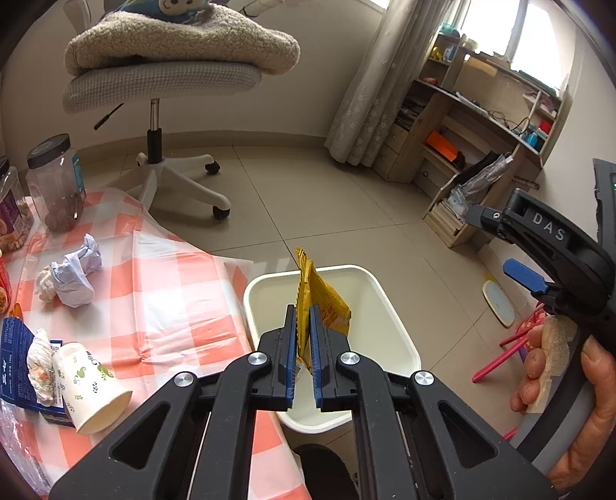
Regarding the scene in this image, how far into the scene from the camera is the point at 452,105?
1.115 metres

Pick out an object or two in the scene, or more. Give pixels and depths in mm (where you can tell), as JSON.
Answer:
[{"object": "office chair", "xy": [162, 81], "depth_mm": 288}, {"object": "checked tablecloth", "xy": [173, 300], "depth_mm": 270}, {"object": "tipped paper cup", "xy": [91, 385]}, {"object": "blue box", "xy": [15, 362]}, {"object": "wadded tissue", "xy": [41, 362]}, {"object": "crumpled paper", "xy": [75, 275]}]

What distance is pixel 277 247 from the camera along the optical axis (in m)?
0.767

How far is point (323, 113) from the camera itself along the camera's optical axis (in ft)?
4.170

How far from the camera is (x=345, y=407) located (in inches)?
2.42

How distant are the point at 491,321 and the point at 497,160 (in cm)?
75.5

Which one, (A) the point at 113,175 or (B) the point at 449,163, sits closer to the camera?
(A) the point at 113,175

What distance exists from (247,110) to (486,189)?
4.204 feet

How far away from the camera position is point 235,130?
3.742 feet

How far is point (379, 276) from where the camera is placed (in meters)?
0.815

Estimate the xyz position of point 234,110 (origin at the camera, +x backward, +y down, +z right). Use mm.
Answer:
(-1046, -762, -363)

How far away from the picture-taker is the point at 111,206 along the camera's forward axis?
1.100 feet

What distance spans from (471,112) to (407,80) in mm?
414

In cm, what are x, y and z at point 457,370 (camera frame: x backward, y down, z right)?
(-61.1, 39.4, 52.3)

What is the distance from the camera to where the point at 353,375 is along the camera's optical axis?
67 millimetres

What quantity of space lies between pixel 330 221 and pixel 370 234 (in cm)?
18.1

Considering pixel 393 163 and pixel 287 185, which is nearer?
pixel 287 185

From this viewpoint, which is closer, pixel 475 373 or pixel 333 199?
pixel 475 373
